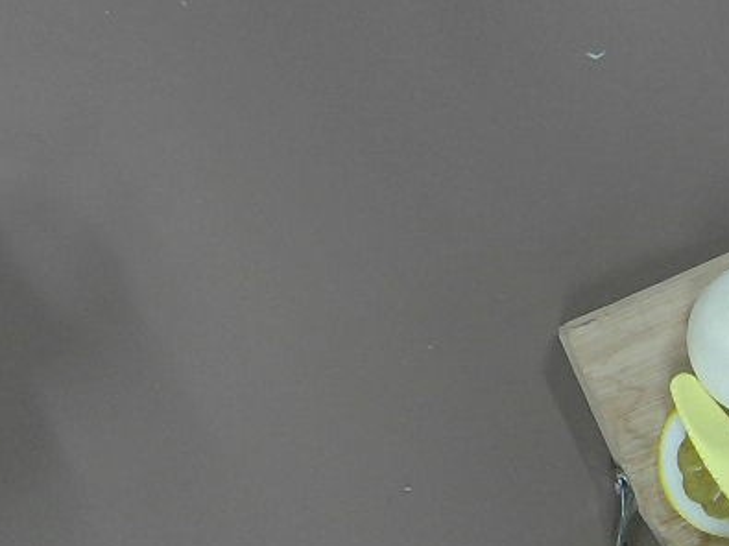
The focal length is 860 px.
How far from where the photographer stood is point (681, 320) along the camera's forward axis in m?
0.344

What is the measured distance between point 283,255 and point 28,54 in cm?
14.1

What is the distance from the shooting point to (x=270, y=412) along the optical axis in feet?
1.174

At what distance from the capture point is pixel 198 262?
0.361 metres

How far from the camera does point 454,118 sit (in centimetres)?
36.5

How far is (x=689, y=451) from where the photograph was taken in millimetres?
337

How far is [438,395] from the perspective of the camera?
14.11 inches

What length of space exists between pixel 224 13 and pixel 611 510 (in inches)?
10.41

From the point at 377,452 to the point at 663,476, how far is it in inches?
4.42

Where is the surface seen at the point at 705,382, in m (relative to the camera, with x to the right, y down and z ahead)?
(0.129, 0.041, 0.328)

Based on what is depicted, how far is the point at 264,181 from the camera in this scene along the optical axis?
363 mm

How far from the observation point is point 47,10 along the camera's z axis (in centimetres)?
36.7

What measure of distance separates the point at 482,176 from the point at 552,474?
0.417 feet

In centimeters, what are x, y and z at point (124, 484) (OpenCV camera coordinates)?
(-9.9, 8.7, 35.6)

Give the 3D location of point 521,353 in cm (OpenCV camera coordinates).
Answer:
(6.5, 3.3, 35.9)

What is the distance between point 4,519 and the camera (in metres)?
0.355

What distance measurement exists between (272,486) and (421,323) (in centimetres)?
9.1
